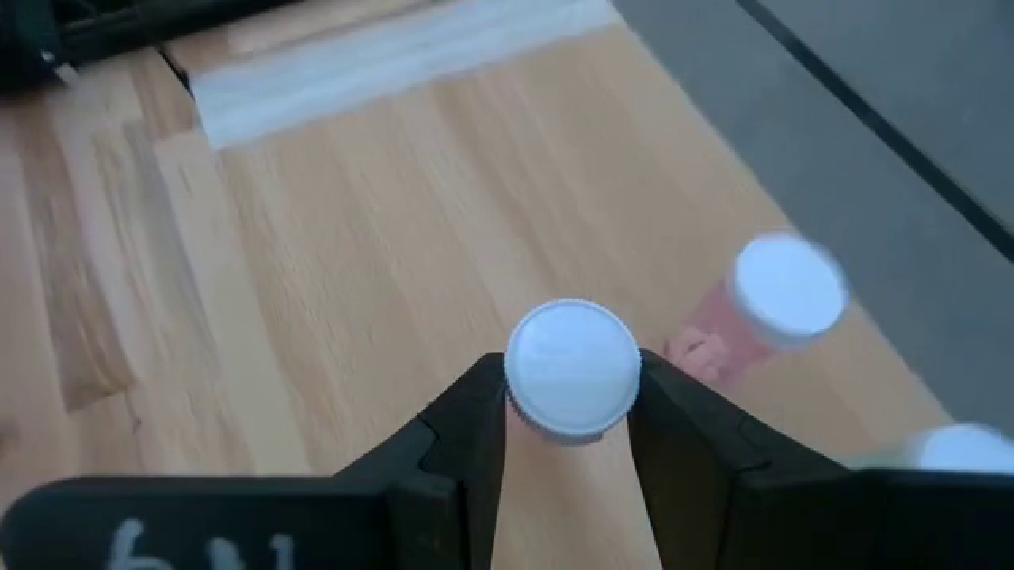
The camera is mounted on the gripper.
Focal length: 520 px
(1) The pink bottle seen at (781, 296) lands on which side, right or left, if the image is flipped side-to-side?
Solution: left
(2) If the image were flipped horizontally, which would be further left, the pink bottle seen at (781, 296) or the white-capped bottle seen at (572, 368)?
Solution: the pink bottle
